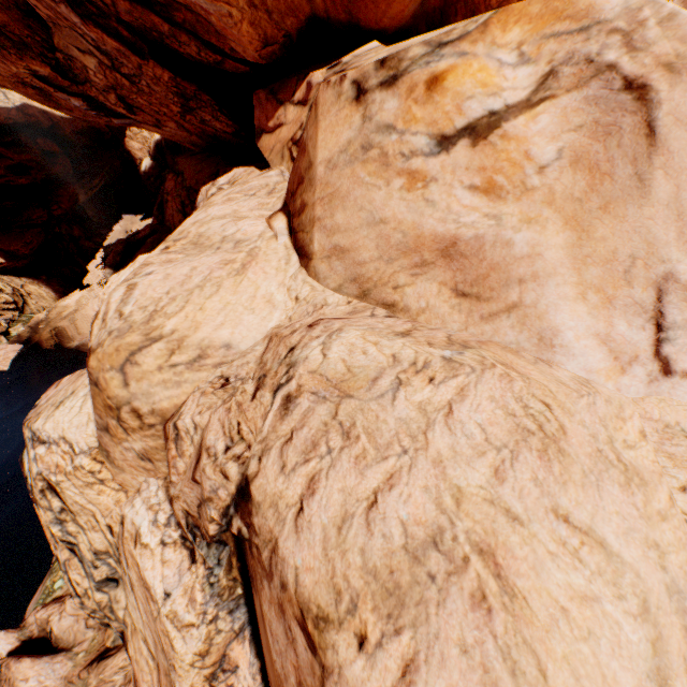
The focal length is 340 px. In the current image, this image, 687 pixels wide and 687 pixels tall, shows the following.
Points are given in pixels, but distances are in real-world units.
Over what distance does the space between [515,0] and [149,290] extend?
10976 millimetres

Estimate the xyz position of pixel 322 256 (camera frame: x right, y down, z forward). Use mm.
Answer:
(-336, -1404, 5512)

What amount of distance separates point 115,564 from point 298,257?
7311 millimetres

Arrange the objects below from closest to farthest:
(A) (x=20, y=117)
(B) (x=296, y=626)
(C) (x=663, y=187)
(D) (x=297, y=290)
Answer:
(B) (x=296, y=626) → (C) (x=663, y=187) → (D) (x=297, y=290) → (A) (x=20, y=117)

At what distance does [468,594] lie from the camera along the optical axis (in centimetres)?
212

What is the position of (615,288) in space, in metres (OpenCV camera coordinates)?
(3.11, -0.63, 3.92)

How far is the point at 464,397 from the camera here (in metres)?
3.13

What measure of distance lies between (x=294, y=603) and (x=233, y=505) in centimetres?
121

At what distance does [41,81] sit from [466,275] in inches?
838

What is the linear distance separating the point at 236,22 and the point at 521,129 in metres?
8.22

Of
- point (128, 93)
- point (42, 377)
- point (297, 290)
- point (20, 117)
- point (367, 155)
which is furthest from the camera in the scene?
point (20, 117)

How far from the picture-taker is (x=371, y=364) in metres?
3.58

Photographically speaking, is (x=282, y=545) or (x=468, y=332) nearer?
(x=282, y=545)

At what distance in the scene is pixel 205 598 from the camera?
5.18m

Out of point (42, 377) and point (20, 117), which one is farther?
point (20, 117)

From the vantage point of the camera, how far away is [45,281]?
31.7 metres

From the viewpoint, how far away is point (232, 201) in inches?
313

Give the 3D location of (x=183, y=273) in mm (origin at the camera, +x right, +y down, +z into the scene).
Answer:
(-2756, -1207, 5898)

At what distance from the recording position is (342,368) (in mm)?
3662

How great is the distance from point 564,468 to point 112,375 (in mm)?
5592

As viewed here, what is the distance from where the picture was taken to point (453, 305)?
15.6ft

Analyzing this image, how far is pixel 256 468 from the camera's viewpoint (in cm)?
336

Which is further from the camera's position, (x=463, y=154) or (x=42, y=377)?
(x=42, y=377)
